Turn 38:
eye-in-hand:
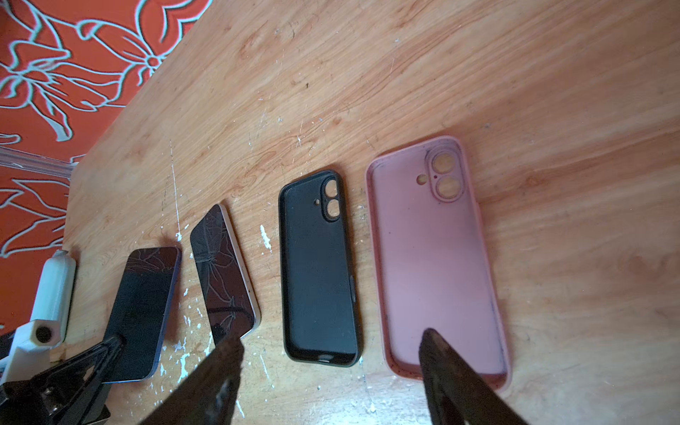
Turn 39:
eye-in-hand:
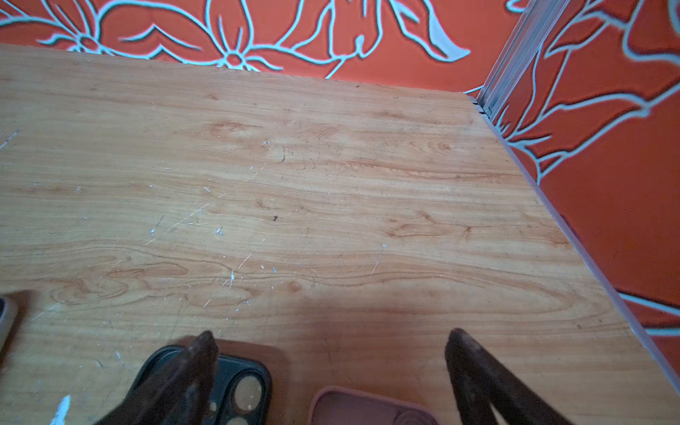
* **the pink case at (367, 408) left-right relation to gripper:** Right.
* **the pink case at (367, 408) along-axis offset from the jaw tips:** 1.1 centimetres.
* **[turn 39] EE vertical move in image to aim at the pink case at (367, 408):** Down.
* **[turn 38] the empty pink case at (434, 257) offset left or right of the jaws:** 7.0 centimetres to the right.
